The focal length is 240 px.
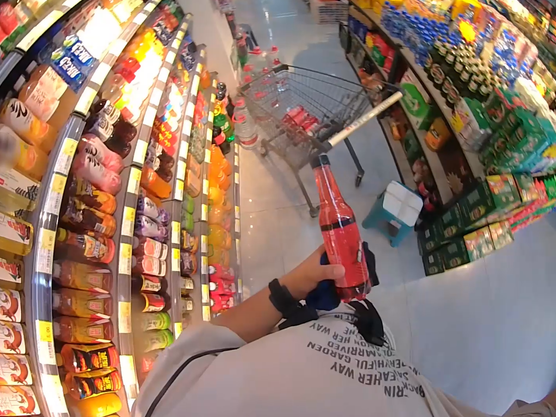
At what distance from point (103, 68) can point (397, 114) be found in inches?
74.18

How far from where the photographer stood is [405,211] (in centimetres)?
126.6

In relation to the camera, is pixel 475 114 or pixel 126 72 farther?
pixel 475 114

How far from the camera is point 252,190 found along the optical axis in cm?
182.7

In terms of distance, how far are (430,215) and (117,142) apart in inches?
64.28

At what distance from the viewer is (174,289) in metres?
0.761

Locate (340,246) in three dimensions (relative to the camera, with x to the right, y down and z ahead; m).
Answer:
(0.091, 0.054, 0.340)

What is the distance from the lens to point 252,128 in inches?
68.11

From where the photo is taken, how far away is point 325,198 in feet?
1.163

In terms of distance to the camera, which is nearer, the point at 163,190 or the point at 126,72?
the point at 126,72

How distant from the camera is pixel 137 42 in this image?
646mm

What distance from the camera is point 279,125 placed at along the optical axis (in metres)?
1.456

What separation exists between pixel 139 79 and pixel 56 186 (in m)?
0.555

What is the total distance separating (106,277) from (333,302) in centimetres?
54.2

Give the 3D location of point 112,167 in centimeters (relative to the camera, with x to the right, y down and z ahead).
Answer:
(-48.2, -12.2, 57.4)

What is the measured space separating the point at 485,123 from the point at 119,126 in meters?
1.393

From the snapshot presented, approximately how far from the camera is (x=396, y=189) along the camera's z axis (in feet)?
4.277

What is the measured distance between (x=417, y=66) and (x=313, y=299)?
1360 millimetres

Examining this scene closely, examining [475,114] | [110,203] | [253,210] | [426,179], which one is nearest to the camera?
[110,203]

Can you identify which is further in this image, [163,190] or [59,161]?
[163,190]

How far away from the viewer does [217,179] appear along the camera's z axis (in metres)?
1.444

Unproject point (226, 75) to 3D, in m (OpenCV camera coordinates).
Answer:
(-0.380, -1.014, 1.605)

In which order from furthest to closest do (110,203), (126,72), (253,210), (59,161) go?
(253,210) → (126,72) → (110,203) → (59,161)
